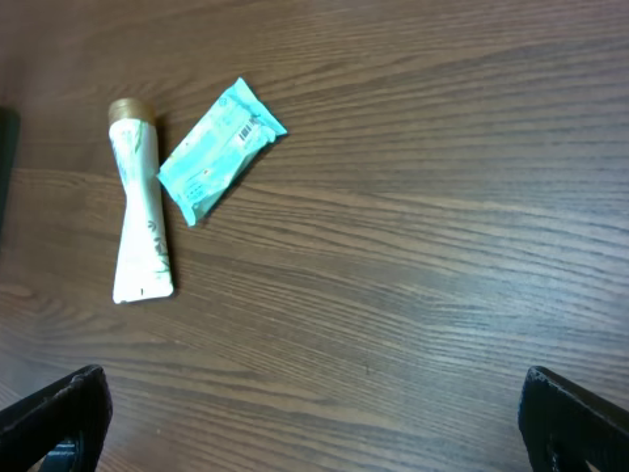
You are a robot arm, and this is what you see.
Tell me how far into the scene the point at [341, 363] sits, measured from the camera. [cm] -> 32.4 centimeters
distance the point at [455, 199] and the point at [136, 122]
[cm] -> 33.1 centimeters
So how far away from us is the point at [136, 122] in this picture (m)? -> 0.443 meters
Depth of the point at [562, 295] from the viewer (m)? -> 0.264 meters
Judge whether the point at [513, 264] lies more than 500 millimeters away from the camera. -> No
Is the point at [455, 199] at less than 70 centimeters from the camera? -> Yes
